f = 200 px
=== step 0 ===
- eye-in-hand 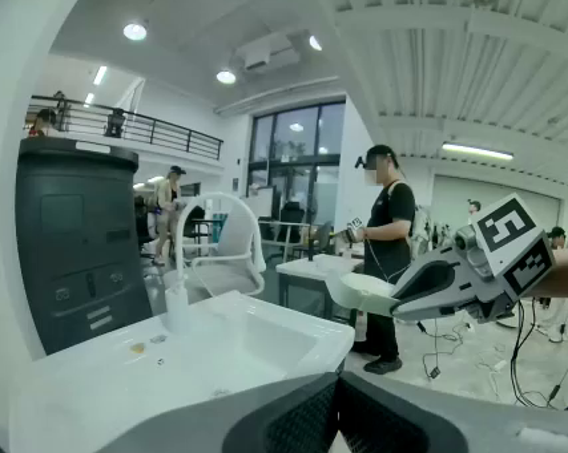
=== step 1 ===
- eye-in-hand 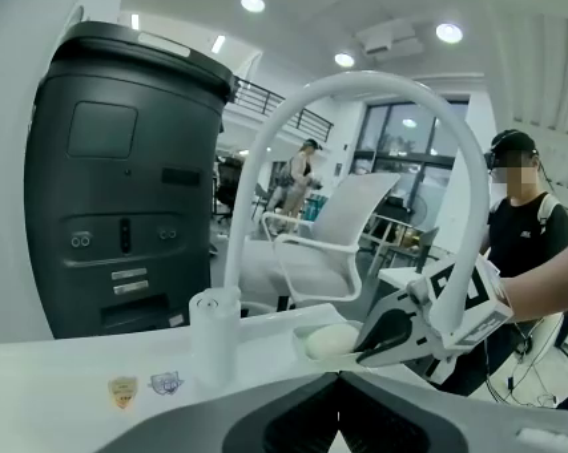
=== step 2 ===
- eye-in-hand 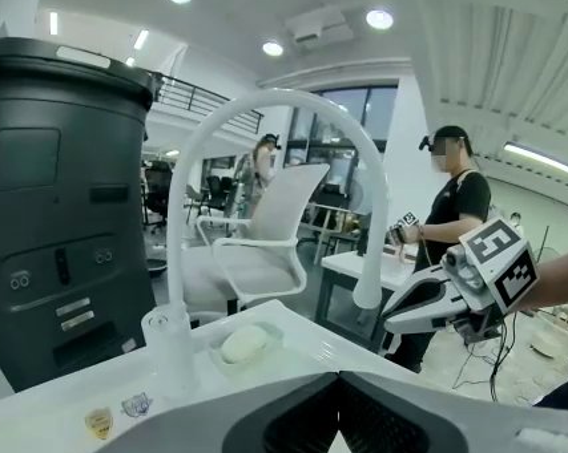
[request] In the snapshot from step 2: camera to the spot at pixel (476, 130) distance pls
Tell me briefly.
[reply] Looks like 2.30 m.
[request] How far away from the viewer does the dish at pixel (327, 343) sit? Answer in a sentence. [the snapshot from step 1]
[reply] The depth is 0.24 m.
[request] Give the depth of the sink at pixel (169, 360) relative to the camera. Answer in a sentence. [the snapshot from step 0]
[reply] The camera is 0.42 m from the sink at pixel (169, 360).
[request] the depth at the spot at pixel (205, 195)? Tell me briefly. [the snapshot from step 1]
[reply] About 0.67 m from the camera.
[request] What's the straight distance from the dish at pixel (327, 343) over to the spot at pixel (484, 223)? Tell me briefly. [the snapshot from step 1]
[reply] Straight line: 0.23 m.
